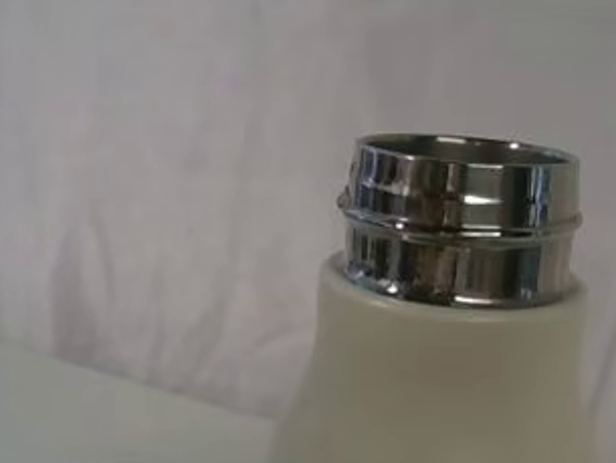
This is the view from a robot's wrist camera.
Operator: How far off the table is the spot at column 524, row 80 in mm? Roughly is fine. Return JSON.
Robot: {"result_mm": 222}
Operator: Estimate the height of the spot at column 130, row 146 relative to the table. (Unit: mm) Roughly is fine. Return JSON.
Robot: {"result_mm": 151}
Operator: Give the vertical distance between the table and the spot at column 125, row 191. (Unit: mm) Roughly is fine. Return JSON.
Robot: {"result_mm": 118}
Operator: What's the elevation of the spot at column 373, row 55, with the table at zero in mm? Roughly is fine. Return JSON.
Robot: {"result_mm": 228}
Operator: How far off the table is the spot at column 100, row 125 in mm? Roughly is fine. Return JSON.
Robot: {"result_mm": 163}
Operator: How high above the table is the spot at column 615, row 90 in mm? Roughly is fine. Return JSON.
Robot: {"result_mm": 221}
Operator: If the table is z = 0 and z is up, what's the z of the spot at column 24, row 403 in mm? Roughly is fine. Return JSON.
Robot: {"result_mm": 0}
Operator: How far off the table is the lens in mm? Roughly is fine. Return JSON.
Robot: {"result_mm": 241}
